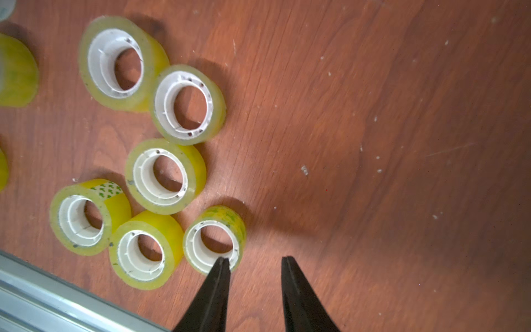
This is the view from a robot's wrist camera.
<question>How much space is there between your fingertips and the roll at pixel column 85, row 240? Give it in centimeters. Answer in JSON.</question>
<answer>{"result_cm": 13.0}</answer>
